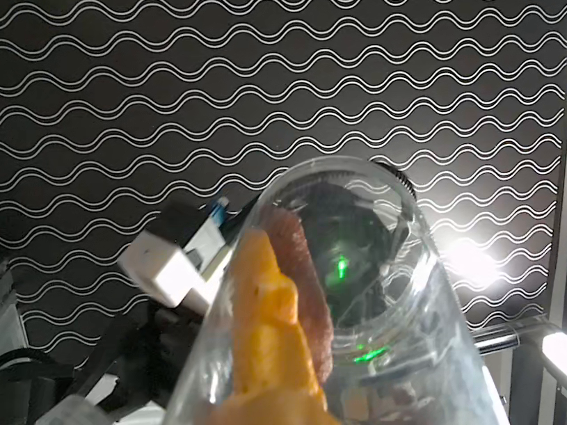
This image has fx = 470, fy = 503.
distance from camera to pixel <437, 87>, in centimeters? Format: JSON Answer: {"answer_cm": 73.0}
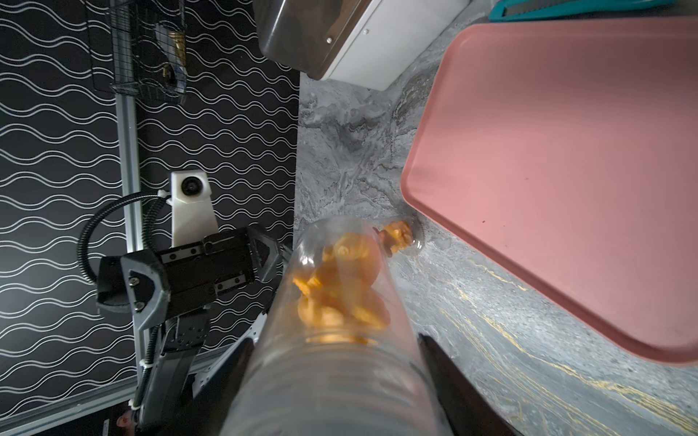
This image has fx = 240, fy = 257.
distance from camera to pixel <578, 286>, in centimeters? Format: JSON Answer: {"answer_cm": 22.8}
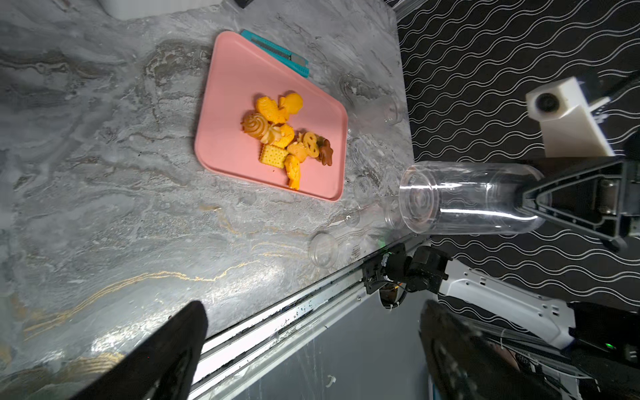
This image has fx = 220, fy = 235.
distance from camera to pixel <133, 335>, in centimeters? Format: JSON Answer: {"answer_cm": 25.9}
